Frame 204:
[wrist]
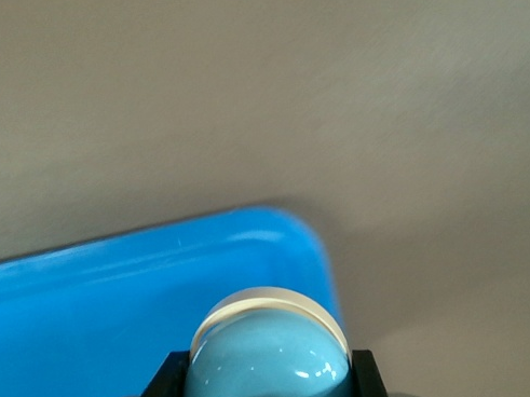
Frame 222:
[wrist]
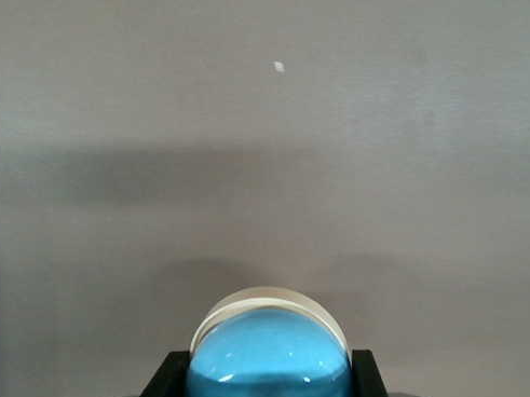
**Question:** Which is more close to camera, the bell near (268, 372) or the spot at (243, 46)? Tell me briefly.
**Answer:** Looks like the bell near (268, 372).

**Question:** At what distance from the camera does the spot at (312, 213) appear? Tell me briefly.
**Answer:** 22.1 cm or so.

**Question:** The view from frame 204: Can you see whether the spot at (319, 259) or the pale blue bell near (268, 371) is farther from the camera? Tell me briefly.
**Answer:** The spot at (319, 259) is deeper.

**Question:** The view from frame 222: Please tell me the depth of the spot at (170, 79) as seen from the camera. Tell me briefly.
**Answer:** Approximately 21.7 cm.

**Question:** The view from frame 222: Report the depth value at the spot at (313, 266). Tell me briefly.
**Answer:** 22.4 cm.

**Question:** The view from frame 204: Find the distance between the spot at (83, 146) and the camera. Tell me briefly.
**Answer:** I'd say 23.5 cm.

